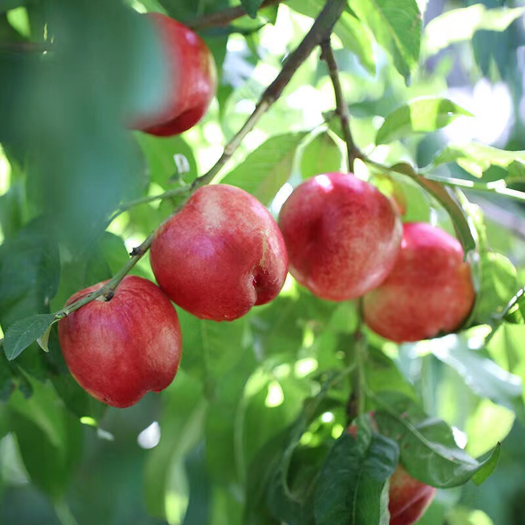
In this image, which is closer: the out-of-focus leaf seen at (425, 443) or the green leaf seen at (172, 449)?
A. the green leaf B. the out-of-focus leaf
B.

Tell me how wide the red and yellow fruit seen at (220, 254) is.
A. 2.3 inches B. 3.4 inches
A.

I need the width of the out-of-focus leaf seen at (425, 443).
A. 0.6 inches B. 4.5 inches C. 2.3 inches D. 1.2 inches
D.

